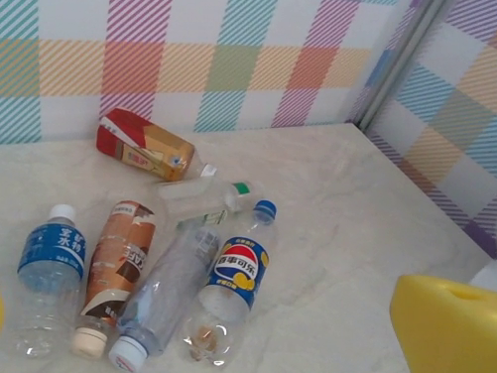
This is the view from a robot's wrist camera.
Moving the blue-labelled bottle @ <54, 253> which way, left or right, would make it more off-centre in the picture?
left
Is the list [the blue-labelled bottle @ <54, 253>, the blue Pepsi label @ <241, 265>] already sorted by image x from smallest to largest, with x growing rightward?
yes
